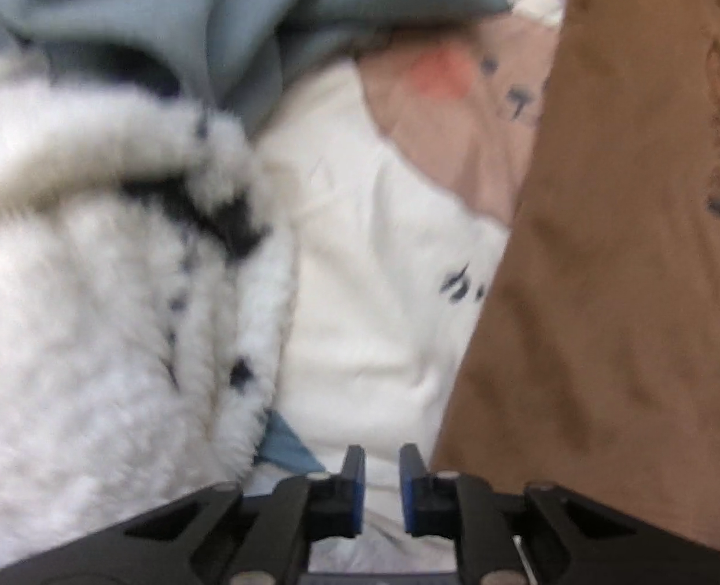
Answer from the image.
[request] At what distance from the camera does the spot at pixel (133,116) appear?
A: 0.108 m B: 0.164 m
[reply] A
[request] At what distance from the camera does the spot at pixel (481,49) appear?
A: 0.091 m B: 0.197 m
[reply] B
[request] At what distance from the camera does the spot at pixel (381,300) appear?
A: 0.092 m B: 0.757 m C: 0.375 m D: 0.186 m
[reply] D
[request] At what distance from the camera does the spot at pixel (286,502) appear?
A: 0.028 m B: 0.138 m C: 0.081 m D: 0.047 m
[reply] C
[request] At what distance from the camera does the spot at pixel (227,399) appear?
A: 0.294 m B: 0.160 m C: 0.087 m D: 0.541 m
[reply] B
